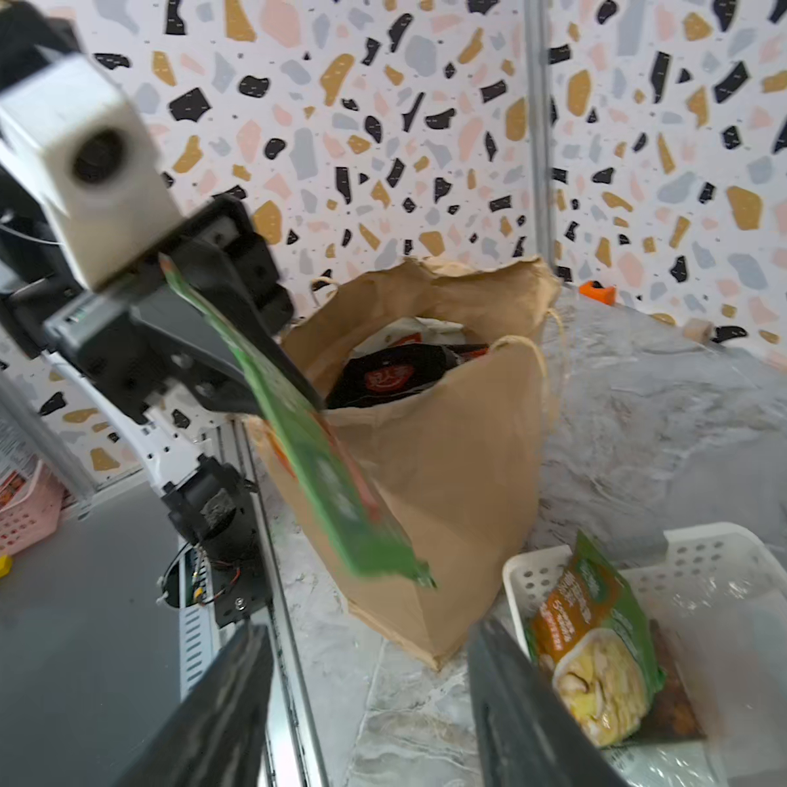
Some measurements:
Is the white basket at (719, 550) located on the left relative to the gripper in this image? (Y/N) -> N
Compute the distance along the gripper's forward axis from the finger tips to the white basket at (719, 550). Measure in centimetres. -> 22.3 centimetres
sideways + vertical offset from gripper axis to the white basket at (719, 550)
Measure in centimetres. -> right 29.9 centimetres, then down 19.7 centimetres
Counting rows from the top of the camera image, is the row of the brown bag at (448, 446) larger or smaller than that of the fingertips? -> smaller
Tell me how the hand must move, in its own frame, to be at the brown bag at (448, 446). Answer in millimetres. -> right 53 millimetres, then down 87 millimetres, then forward 204 millimetres
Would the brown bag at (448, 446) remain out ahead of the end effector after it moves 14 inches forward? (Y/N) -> N
